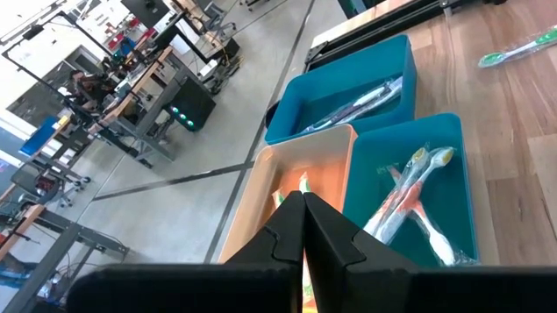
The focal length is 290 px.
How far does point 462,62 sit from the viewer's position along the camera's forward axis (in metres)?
0.441

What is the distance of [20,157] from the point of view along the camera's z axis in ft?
14.700

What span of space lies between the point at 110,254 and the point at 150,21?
2826 millimetres

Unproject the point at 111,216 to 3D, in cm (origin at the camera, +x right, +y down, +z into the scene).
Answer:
(-211.4, 75.6, 357.1)

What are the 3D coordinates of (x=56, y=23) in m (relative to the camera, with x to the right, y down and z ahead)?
(-3.098, -1.861, 3.937)

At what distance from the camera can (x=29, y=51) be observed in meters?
3.708

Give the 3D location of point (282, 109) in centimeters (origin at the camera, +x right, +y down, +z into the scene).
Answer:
(0.7, -9.8, 59.1)

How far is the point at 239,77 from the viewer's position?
387.4cm

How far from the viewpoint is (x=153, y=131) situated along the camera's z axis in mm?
3734

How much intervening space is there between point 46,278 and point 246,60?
330.8 cm

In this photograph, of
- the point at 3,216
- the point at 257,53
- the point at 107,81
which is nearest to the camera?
the point at 3,216

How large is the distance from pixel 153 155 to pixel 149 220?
1.428m

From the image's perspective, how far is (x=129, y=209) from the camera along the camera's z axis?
10.945ft

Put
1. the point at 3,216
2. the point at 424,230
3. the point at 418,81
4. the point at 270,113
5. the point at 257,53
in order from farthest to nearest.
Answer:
1. the point at 257,53
2. the point at 3,216
3. the point at 270,113
4. the point at 418,81
5. the point at 424,230

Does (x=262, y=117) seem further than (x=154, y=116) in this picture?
No

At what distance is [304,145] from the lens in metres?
0.479

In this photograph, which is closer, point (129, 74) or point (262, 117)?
point (262, 117)

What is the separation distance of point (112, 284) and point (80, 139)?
263.03 inches

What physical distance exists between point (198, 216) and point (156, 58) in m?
2.204

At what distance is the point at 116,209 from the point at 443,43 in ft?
13.113

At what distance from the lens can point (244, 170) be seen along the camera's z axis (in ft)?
7.673

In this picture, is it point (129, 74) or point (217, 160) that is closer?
point (217, 160)

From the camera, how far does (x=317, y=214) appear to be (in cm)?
8.4
